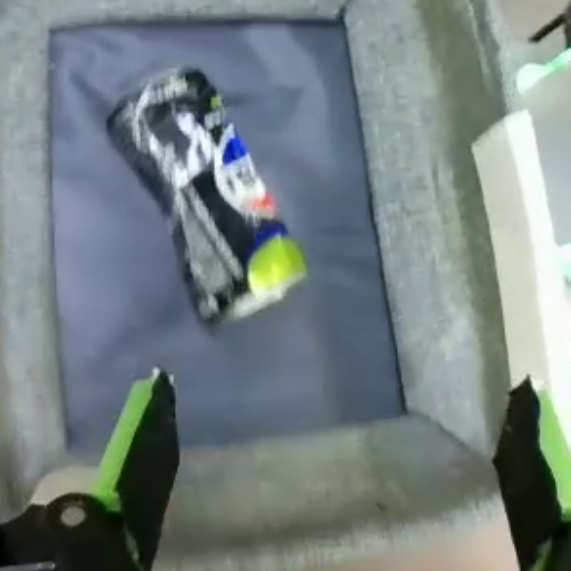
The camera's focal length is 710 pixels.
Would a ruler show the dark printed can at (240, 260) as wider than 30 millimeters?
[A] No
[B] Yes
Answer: [B] Yes
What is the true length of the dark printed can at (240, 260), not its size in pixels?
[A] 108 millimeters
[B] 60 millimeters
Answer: [A] 108 millimeters
